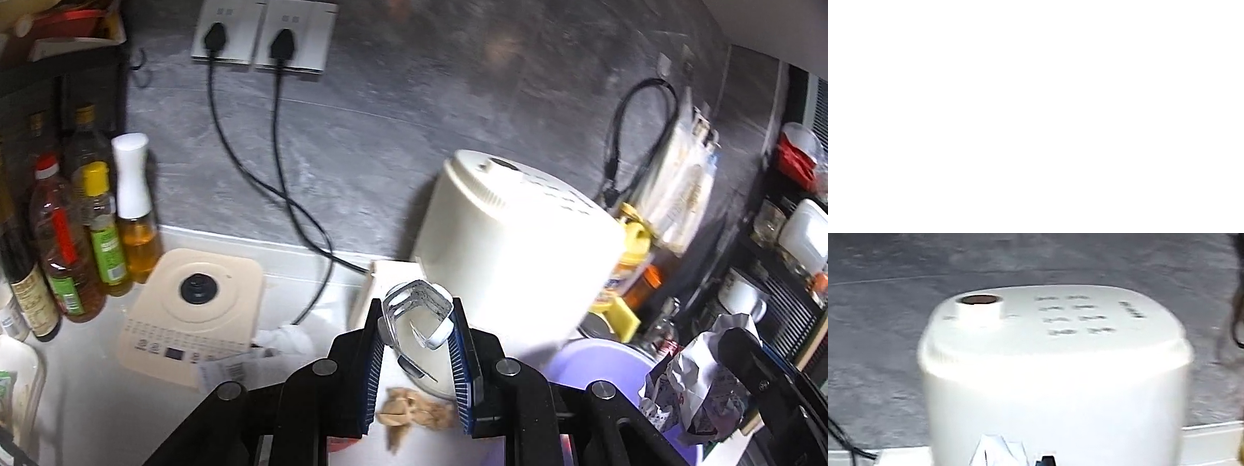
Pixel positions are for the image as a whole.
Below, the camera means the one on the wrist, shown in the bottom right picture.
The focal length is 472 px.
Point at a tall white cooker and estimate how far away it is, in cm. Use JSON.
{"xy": [1054, 391], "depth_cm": 28.7}
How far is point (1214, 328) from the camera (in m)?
0.531
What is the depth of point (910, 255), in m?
0.480
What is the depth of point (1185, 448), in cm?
57.5
